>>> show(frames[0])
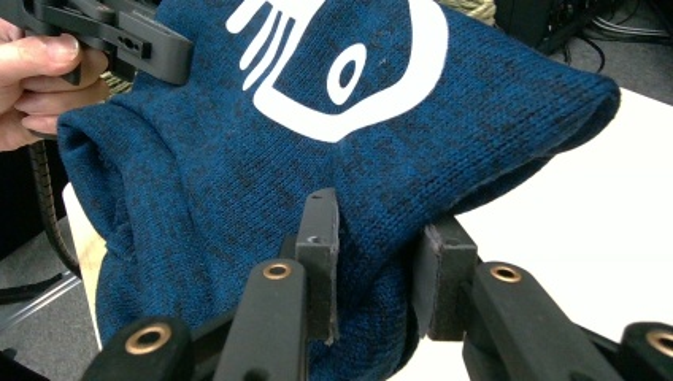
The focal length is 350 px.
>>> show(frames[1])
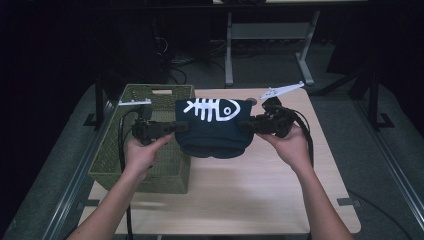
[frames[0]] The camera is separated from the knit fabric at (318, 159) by 10.2 cm.
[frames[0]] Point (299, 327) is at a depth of 5.1 cm.
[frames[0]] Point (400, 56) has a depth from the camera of 9.1 cm.
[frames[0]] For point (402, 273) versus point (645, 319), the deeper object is point (645, 319).
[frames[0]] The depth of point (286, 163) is 11.1 cm.
